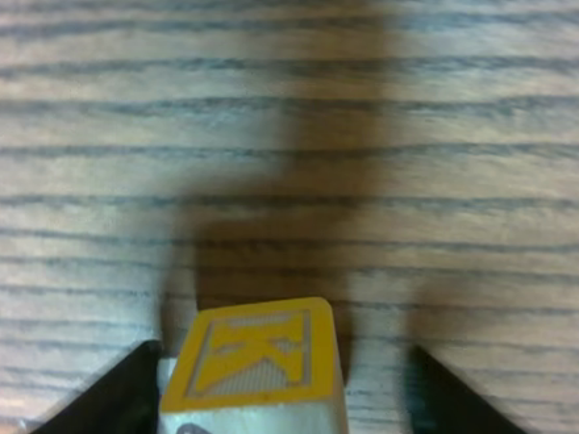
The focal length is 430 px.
How far away does the surface at [148, 70] sit from the point where this was shot? Round it. Reply in plain English.
0.08 meters.
Tell me if the surface at [128, 288] is farther away than the surface at [233, 25]. Write 1 for yes and 0 for no.
1
Please compare the surface at [230, 279] and the surface at [575, 51] and say which is nearer to the camera. Reply in plain English.
The surface at [575, 51], it seems.
Is the separation between the surface at [253, 146] and the camera under 0.2 meters? Write 1 for yes and 0 for no.
1
What is the depth value of the surface at [224, 357]? Round it. Reply in plain English.
It's 0.08 meters away.
